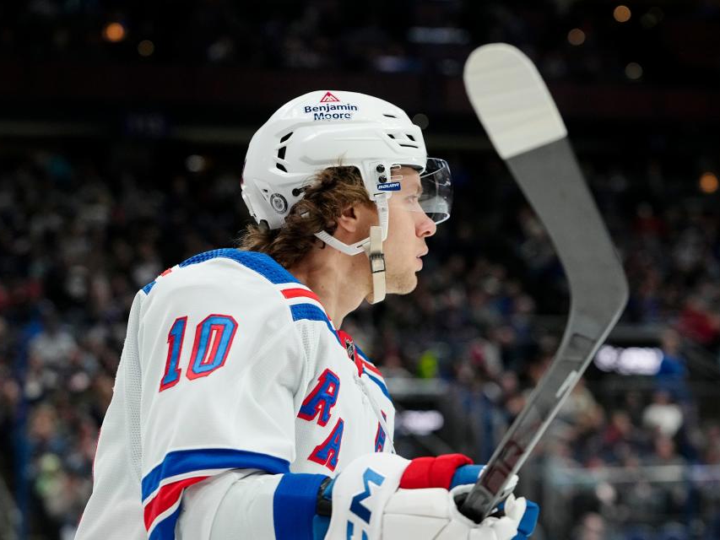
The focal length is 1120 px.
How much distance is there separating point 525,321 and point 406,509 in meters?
12.0

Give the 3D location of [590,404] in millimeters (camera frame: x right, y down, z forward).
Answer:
(2175, 1271, 10620)

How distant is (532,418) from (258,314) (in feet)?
1.67

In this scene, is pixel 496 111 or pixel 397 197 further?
pixel 397 197

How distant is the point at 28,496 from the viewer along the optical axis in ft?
28.3

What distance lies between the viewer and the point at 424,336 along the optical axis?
1241 cm

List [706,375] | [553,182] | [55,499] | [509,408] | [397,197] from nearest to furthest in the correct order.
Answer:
[553,182] < [397,197] < [55,499] < [509,408] < [706,375]

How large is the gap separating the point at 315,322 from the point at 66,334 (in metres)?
9.00

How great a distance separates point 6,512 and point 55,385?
1.16m

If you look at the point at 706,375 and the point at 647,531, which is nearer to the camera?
the point at 647,531

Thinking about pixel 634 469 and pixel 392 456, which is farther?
pixel 634 469

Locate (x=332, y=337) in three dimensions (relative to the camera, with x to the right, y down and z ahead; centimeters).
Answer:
(-5, 12, 193)

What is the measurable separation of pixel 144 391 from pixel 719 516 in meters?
8.05

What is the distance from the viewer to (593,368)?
1273 cm

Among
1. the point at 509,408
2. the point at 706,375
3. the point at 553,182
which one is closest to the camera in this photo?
the point at 553,182

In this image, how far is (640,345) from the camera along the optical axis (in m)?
12.8

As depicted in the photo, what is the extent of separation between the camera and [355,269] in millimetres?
2223

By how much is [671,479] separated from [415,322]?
183 inches

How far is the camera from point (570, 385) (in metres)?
1.48

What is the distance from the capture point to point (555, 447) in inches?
365

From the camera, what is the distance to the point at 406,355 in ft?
38.6

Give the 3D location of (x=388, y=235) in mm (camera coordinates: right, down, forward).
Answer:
(57, -67, 2219)

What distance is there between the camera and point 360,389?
211 cm
